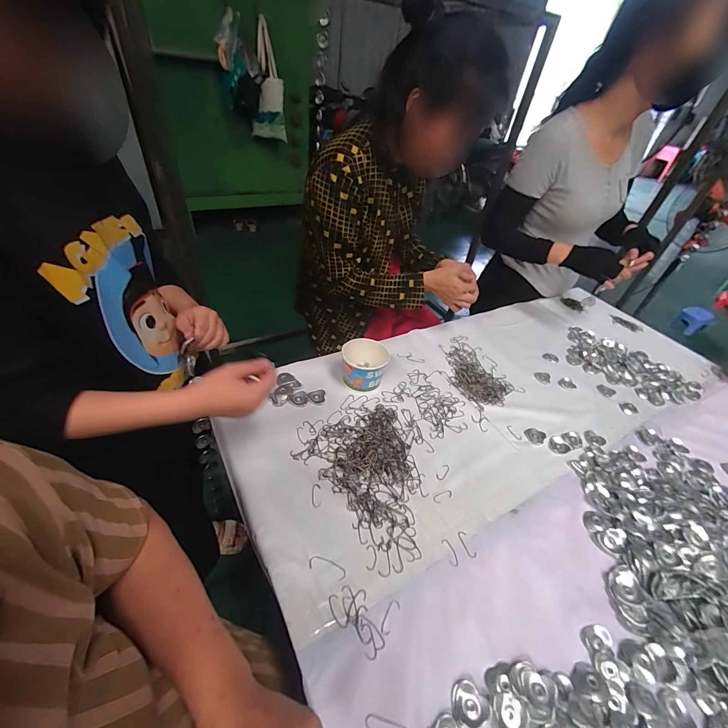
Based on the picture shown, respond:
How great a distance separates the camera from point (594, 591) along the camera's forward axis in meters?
0.460

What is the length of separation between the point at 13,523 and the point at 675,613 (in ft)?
2.249

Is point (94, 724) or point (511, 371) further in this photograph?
point (511, 371)

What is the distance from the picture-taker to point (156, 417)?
406 mm

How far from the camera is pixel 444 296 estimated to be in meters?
0.795

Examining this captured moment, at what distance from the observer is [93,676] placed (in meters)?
0.218

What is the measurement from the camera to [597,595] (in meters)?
0.457

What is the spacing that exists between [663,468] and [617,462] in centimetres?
8.6

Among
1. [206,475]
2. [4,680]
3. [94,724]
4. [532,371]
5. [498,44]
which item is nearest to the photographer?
[4,680]

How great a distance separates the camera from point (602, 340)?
89.7 centimetres

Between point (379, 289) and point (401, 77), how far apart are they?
0.399 m

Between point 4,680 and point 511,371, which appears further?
point 511,371

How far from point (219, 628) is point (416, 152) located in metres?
0.766

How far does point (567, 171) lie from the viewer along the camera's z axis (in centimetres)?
80.1

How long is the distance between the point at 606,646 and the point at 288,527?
42.1 centimetres

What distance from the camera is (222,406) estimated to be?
422 millimetres

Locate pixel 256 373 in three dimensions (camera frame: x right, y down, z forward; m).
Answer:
(-0.143, 0.013, 0.447)

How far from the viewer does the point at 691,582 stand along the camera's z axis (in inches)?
17.48

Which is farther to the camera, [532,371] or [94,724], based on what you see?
[532,371]

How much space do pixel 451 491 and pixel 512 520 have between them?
0.323 ft

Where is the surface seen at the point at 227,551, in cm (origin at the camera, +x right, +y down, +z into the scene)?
(-44.8, 61.5, 110.4)

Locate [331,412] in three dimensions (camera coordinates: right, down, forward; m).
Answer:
(-0.060, 0.092, 0.635)

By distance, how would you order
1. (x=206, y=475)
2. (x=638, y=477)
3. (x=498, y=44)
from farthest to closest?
1. (x=206, y=475)
2. (x=638, y=477)
3. (x=498, y=44)
